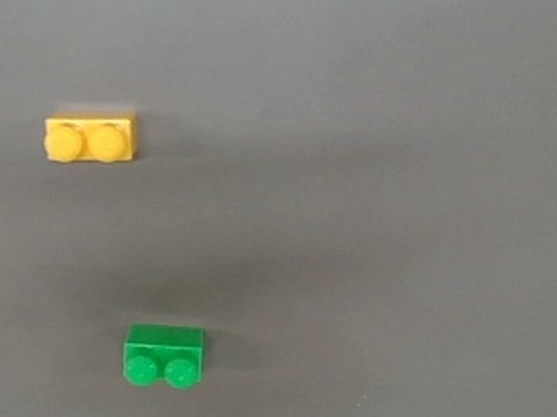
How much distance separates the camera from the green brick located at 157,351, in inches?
It's about 22.6 in away.
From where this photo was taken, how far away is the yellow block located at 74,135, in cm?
Its depth is about 52.0 cm.
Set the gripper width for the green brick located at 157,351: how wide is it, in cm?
I'd say 6.4 cm.
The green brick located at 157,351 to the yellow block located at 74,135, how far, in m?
They're about 0.185 m apart.
